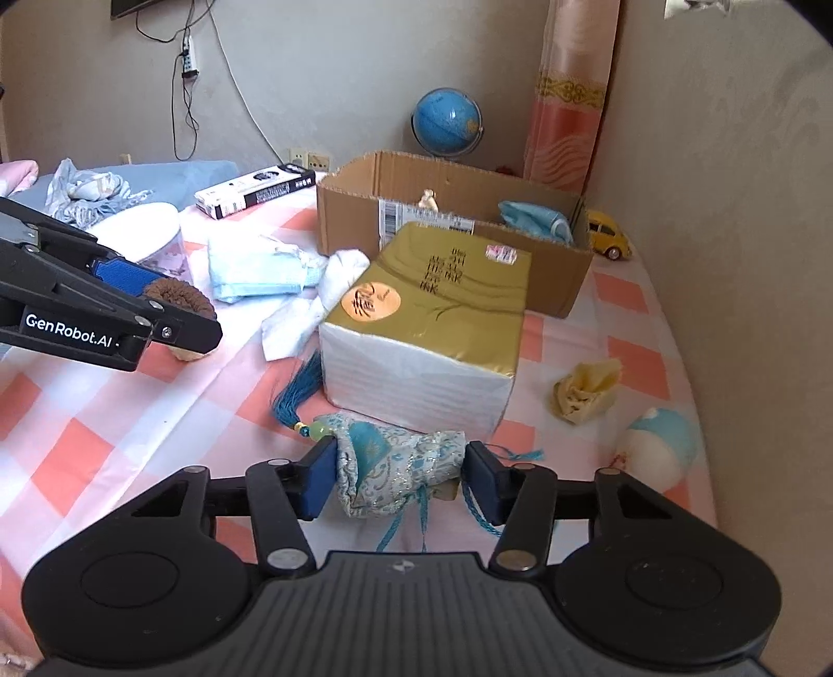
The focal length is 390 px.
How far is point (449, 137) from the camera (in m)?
0.967
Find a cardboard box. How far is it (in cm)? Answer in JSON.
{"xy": [360, 208], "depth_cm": 29.0}
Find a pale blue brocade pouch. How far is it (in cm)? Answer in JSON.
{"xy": [395, 468], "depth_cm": 12.7}
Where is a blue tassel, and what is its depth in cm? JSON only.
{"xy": [296, 385], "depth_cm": 22.0}
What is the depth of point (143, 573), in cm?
4.4
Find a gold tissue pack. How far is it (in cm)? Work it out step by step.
Position in the image: (431, 323)
Edge pixels: (332, 309), (520, 347)
Size in the image = √((520 − 332)² + (347 − 309)²) = 192 px
Actual size ≈ 9.3 cm
Distance from the camera = focal length × actual size ÷ size in the image = 390 × 9.3 ÷ 192 = 18.9 cm
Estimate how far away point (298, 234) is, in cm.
37.5
